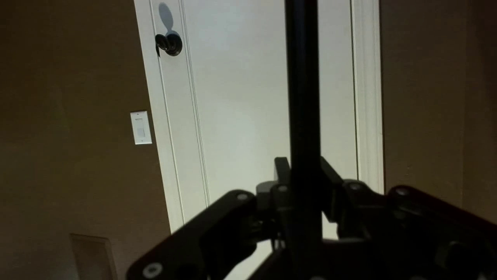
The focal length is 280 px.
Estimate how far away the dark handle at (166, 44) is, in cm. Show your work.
Real size ≈ 8.0 cm
Opposite edges: (156, 45), (182, 44)
Size in pixels = sqrt((182 - 156)^2 + (45 - 44)^2) = 26 px
Distance = focal length * real size / size in pixels = 280 * 8.0 / 26 = 86.2 cm
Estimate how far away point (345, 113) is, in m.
0.744
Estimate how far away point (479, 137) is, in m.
0.653
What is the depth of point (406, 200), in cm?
11.4
